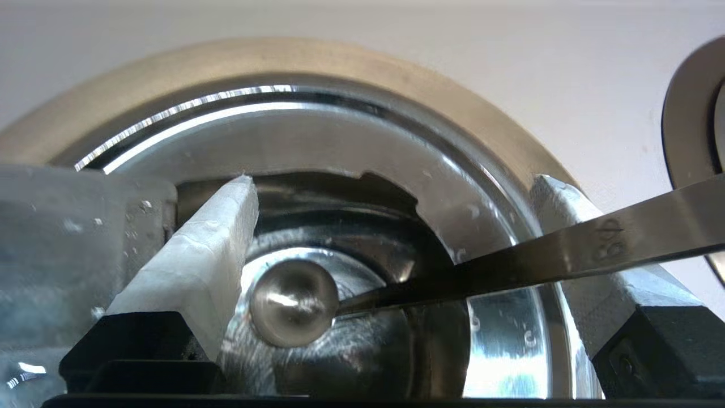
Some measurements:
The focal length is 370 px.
So how far away from us is the surface at [546, 297] in this picture in centimetres?

15.4

depth check: the surface at [623, 105] vs the surface at [166, 88], which is farther

surface at [623, 105]

So how far is the surface at [494, 365] from the surface at [122, 176] in centimetres?

16.7

depth of the surface at [368, 115]
(Unit: centimetres)

17.8

What depth would a depth sensor at the camera report for the surface at [122, 176] in centimetres?

14.5

what depth is the surface at [680, 174] at
(Unit: centimetres)

19.8

